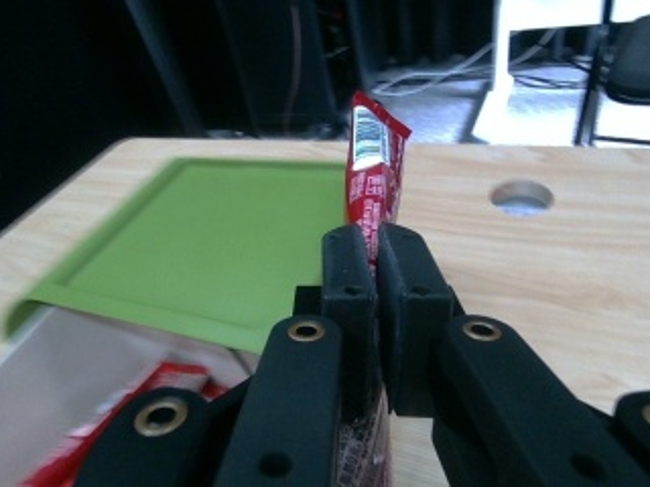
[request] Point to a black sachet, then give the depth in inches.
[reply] I don't see any black sachet in this image.
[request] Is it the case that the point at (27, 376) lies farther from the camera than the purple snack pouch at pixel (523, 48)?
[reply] I can't tell, because I don't see any purple snack pouch.
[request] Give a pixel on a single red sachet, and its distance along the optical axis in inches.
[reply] (376, 167), 5.5 inches
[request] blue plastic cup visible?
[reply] nope
